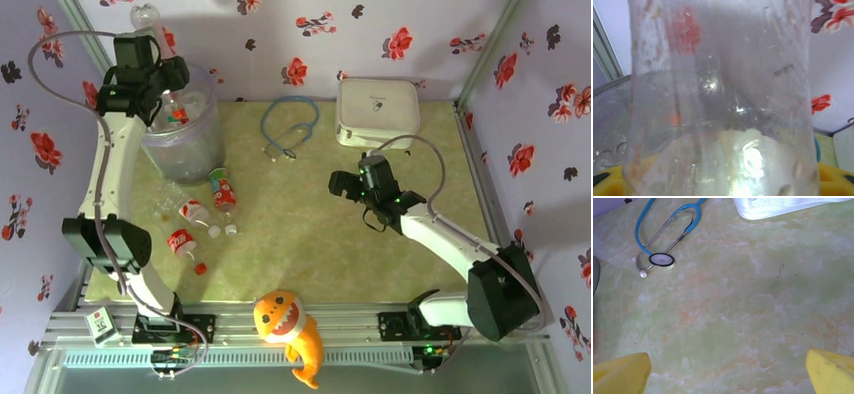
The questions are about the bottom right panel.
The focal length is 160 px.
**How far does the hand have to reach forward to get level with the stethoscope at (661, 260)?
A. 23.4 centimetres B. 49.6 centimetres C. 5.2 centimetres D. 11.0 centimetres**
A

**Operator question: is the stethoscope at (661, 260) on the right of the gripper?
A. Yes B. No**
B

